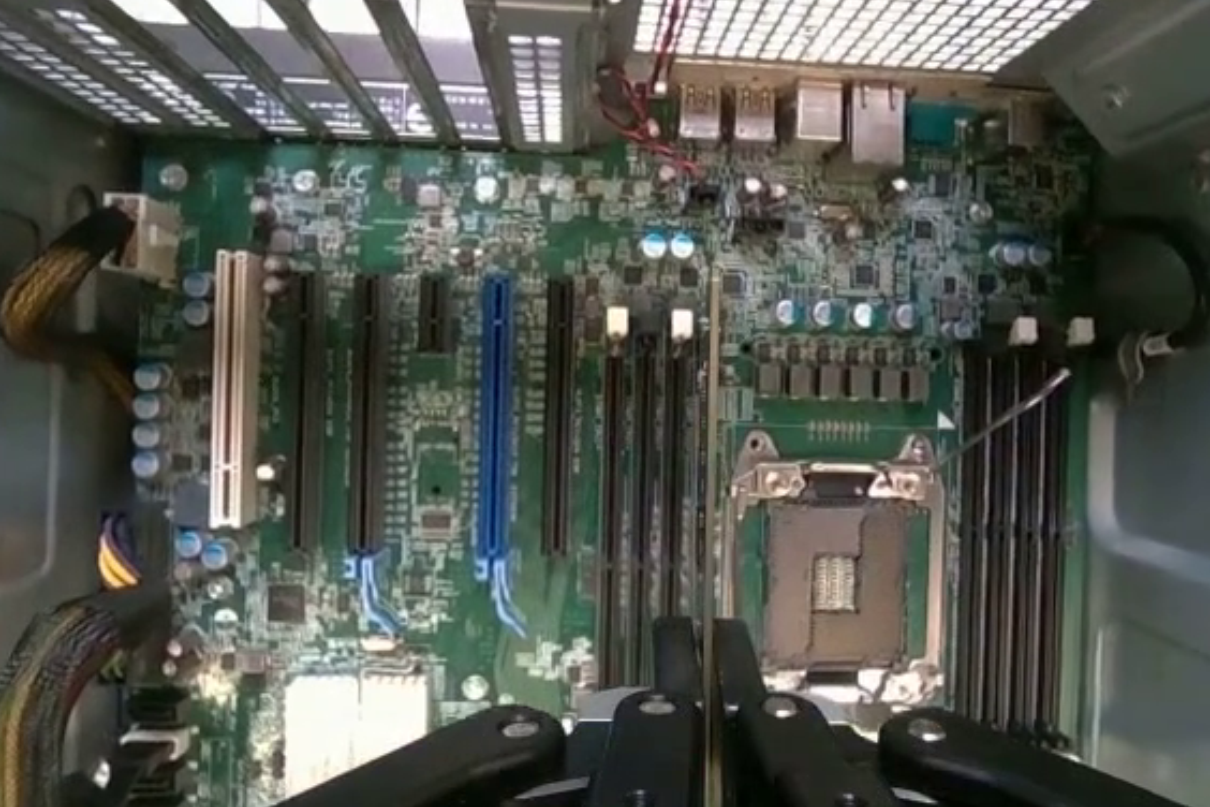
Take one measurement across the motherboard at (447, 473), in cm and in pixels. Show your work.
Real size: about 27.3 cm
Opposite edges: (137, 490), (957, 446)
Size in pixels = sqrt((957 - 137)^2 + (490 - 446)^2) = 821 px
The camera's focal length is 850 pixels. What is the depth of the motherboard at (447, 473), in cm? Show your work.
Distance from the camera = focal length * real size / size in pixels = 850 * 27.3 / 821 = 28.3 cm
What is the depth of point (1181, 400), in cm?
25.9
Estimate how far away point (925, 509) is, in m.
0.29
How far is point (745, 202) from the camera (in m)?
0.28
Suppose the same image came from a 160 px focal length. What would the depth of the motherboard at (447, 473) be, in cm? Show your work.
Distance from the camera = focal length * real size / size in pixels = 160 * 27.3 / 821 = 5.3 cm
